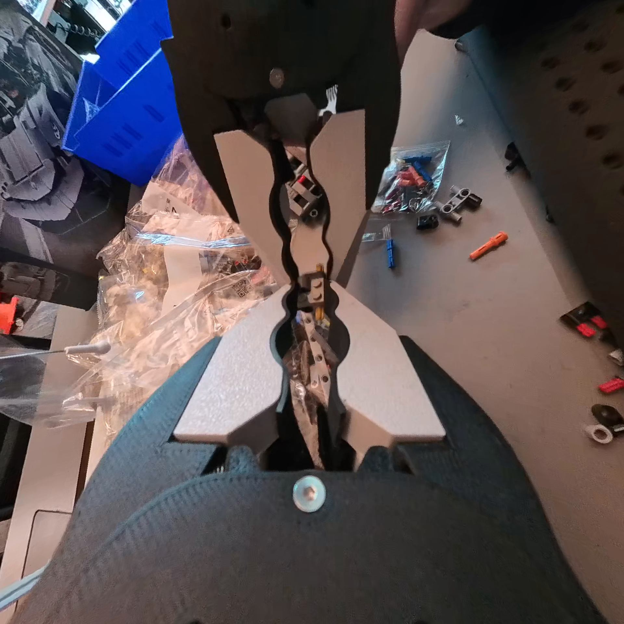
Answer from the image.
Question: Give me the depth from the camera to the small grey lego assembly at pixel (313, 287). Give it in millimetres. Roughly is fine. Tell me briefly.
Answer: About 147 mm from the camera.

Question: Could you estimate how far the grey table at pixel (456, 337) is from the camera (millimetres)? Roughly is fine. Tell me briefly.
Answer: The depth is 179 mm.

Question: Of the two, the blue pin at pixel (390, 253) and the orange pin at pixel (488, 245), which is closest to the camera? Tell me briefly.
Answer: the orange pin

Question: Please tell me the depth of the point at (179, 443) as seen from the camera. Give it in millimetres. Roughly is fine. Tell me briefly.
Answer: Somewhere near 62 mm.

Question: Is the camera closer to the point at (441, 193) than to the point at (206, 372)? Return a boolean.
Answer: False

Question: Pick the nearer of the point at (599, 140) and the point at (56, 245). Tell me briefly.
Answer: The point at (599, 140), I think.

